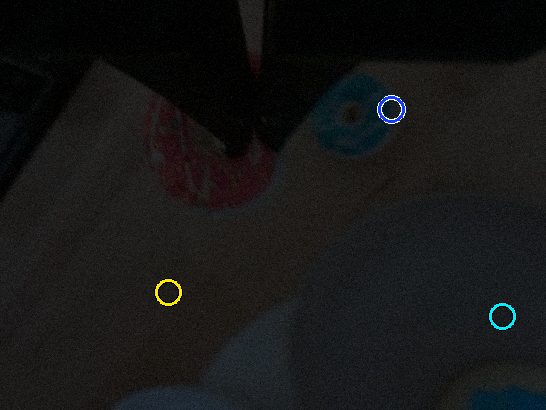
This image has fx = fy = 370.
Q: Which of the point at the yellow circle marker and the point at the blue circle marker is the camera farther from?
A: The point at the yellow circle marker.
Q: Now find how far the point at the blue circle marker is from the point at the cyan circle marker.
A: ~12.6 cm.
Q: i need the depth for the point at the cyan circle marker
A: ~18.7 cm.
